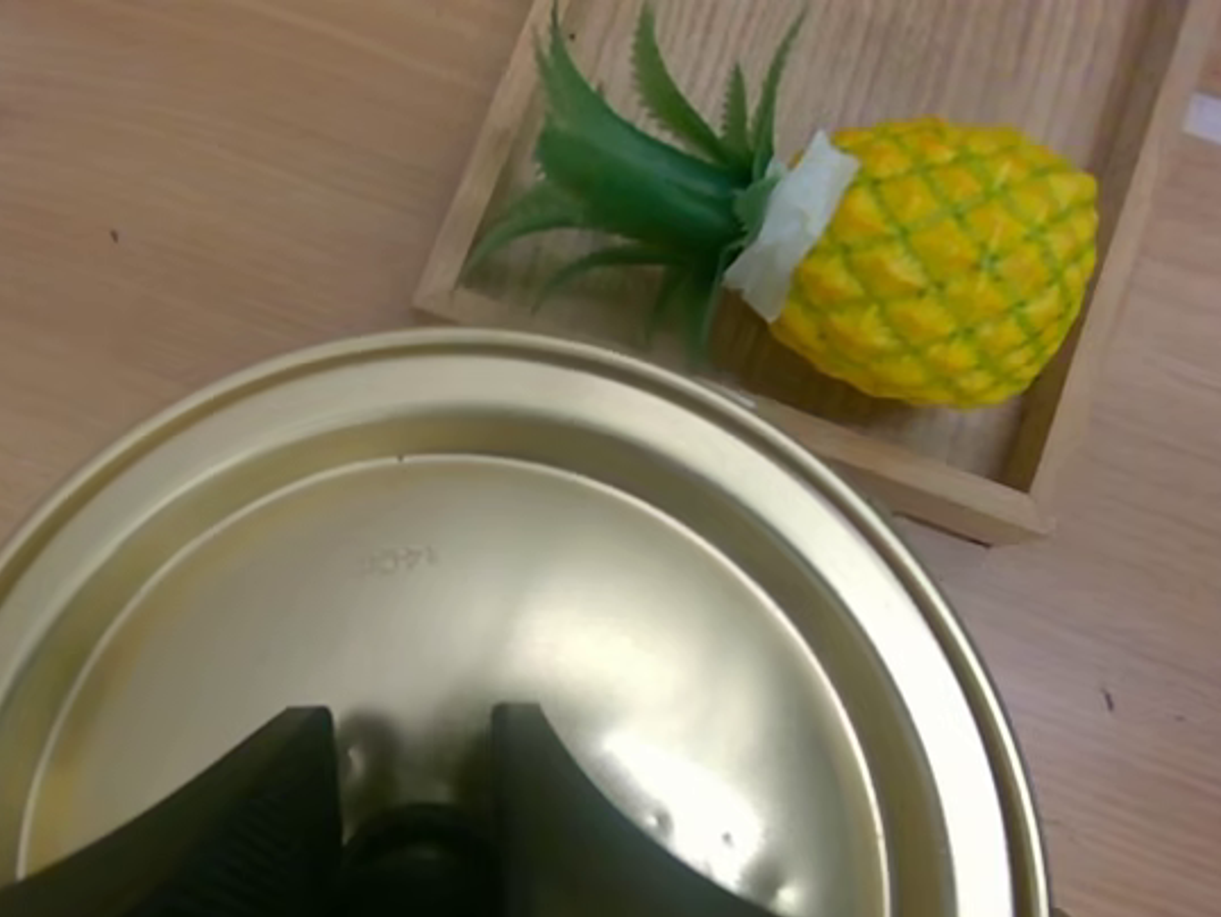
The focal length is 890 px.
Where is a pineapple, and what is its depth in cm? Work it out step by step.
Location: (915, 255)
Edge pixels: (545, 118), (1084, 298)
Size in pixels = √((1084 − 545)² + (298 − 118)²) = 568 px
Real size ≈ 11.3 cm
Distance from the camera = focal length × real size ÷ size in pixels = 890 × 11.3 ÷ 568 = 17.7 cm
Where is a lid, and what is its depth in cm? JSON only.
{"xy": [409, 532], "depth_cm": 14.2}
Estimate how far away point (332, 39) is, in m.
0.241
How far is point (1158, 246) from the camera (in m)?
0.237
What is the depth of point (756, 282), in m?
0.187
